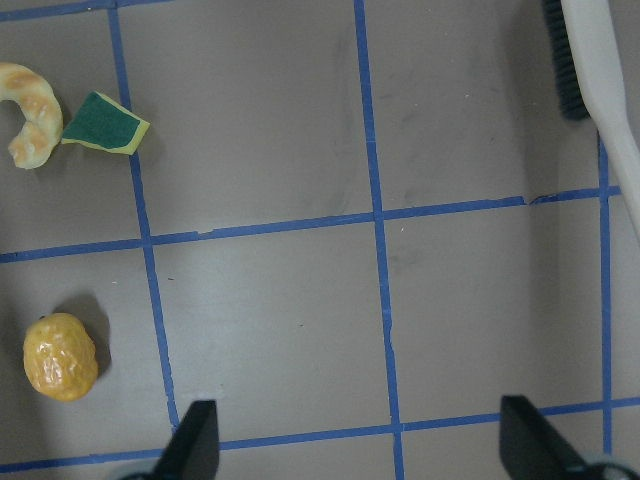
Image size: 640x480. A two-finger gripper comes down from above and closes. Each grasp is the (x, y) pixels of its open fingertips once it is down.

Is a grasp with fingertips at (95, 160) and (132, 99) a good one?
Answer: Yes

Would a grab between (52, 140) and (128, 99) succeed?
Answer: No

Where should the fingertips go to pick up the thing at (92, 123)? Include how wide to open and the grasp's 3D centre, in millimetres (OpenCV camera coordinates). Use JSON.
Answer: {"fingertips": [[104, 161], [113, 85]], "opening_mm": 76, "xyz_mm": [-218, -114, 464]}

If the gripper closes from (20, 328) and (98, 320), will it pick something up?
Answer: Yes

